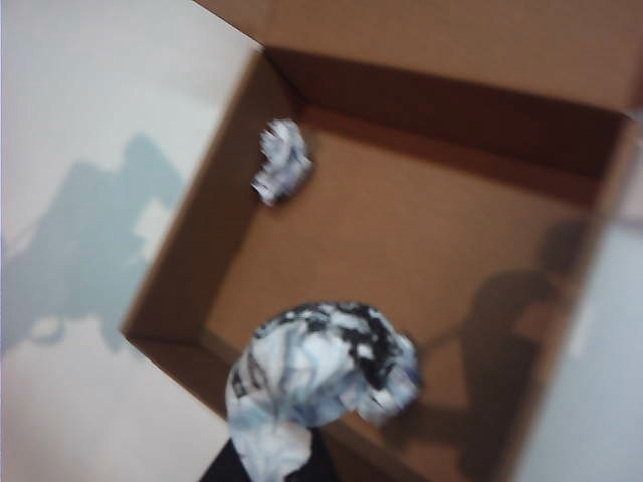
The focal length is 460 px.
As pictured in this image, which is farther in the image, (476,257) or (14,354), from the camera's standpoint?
(14,354)

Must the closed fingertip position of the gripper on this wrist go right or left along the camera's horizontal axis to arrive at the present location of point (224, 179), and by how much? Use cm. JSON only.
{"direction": "left", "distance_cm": 5.7}

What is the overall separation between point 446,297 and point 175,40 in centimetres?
34.2

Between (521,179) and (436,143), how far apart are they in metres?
0.055

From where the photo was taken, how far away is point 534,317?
22.9 centimetres

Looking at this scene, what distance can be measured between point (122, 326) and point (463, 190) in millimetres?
215

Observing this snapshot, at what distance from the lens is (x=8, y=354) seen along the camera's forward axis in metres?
0.411

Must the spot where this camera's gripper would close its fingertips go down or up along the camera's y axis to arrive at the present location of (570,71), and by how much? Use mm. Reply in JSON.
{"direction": "up", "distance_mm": 108}

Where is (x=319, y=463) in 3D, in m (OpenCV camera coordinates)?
(-0.001, 0.038, 0.078)

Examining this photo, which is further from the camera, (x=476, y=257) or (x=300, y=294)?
(x=300, y=294)

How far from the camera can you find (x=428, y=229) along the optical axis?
26.5cm

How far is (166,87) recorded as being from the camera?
1.344 feet

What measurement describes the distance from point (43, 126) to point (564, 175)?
50.1 centimetres

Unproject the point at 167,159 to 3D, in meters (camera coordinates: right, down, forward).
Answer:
(-0.134, -0.068, 0.385)

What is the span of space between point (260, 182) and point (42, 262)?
25.5cm

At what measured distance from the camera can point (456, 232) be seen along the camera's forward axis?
0.845 ft

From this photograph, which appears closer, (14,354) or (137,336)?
(137,336)

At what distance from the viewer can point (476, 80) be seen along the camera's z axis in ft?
0.692

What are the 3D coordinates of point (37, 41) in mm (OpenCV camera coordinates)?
(-346, -237, 546)

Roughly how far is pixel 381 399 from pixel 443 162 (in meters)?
0.140

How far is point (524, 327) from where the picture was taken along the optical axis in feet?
0.753

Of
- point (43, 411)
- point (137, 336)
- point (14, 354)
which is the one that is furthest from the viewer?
point (14, 354)

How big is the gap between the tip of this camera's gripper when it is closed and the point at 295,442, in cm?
1.4

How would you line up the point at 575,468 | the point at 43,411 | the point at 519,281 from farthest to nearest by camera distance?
the point at 43,411, the point at 519,281, the point at 575,468

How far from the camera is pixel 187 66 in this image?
0.404 meters

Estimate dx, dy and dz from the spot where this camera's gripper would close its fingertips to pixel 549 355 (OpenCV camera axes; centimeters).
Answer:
(9.3, 0.7, 7.7)

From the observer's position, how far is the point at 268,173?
0.997ft
